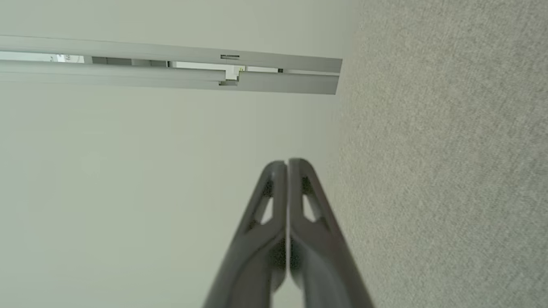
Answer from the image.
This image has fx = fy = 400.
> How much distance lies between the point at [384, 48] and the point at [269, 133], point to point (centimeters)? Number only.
56.0
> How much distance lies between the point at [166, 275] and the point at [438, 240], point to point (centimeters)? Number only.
98.4
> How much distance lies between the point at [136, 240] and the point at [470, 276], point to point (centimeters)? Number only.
93.5
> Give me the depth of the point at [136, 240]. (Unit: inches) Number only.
39.9
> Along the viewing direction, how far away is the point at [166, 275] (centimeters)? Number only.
109.4
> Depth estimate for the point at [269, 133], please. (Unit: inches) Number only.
34.1
